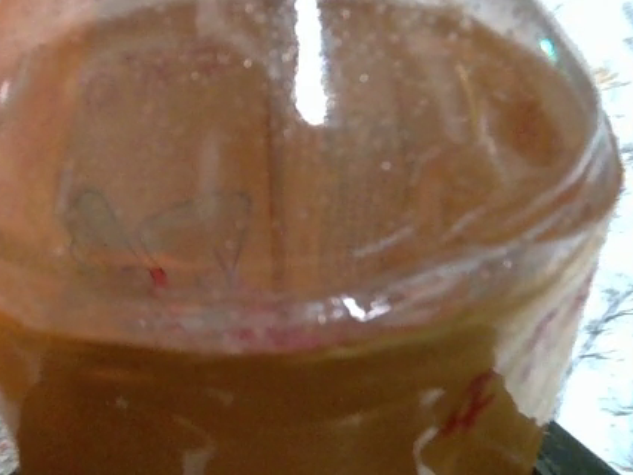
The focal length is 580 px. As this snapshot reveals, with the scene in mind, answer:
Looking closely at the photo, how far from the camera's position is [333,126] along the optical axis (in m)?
0.223

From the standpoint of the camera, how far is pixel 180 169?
215 mm

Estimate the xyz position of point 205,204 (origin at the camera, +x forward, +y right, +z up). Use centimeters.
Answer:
(21.0, -4.0, 1.2)

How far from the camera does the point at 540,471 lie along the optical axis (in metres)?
0.069

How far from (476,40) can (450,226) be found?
0.087 m

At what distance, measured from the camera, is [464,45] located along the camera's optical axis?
23.8cm

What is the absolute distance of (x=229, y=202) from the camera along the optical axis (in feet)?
0.687

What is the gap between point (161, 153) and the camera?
218 mm

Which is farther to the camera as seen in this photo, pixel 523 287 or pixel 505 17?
pixel 505 17

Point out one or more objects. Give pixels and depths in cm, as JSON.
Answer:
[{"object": "amber bottle", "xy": [269, 218], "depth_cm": 20.8}]

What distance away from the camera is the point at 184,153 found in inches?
8.57

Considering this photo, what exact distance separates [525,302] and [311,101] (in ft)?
0.355

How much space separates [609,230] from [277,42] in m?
0.146

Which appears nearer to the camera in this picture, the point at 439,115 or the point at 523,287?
the point at 523,287

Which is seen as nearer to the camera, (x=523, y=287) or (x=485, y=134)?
(x=523, y=287)

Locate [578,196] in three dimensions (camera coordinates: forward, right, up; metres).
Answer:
(0.203, 0.091, 0.014)

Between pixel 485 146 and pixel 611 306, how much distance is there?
0.232 ft

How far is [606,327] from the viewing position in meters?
0.179
